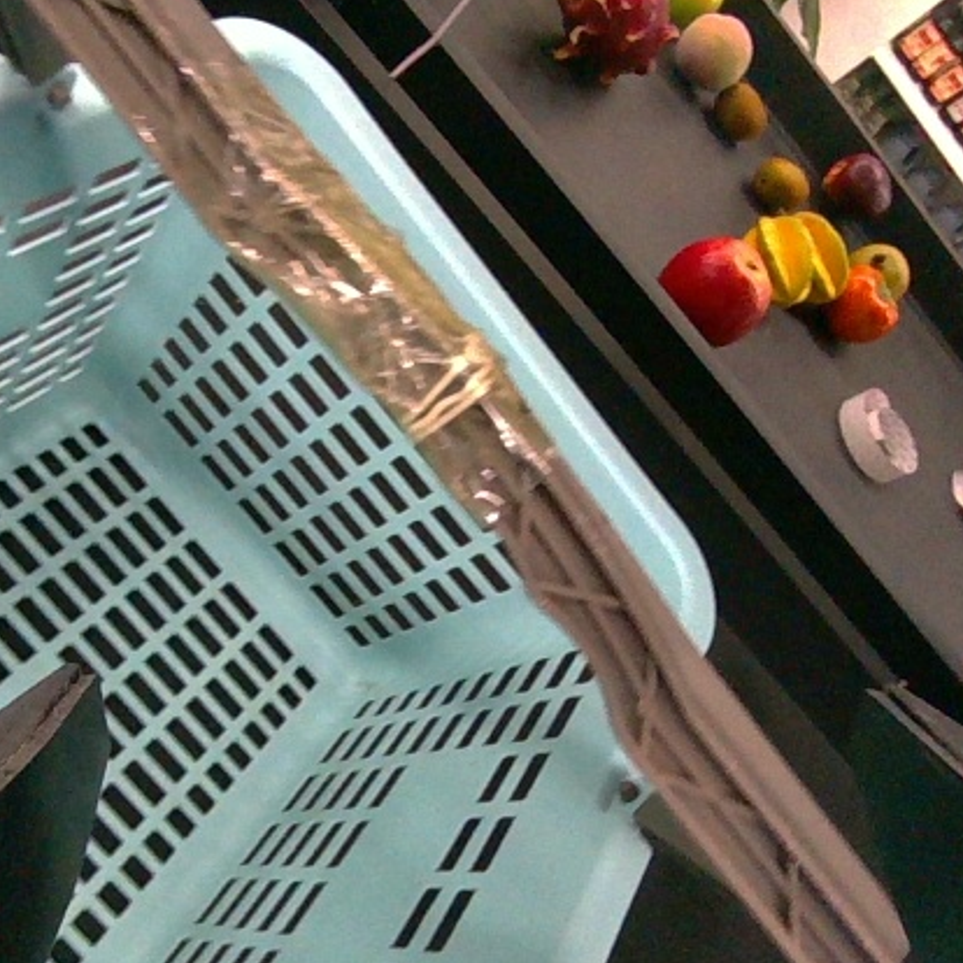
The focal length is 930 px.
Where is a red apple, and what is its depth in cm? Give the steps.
Location: (717, 277)
Edges: (691, 245), (755, 325)
Size in the image = √((755 − 691)² + (325 − 245)²) = 102 px
Actual size ≈ 9.5 cm
Distance = focal length × actual size ÷ size in the image = 930 × 9.5 ÷ 102 = 86.6 cm
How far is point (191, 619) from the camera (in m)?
0.453
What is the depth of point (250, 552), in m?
0.482
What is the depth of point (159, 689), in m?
0.429
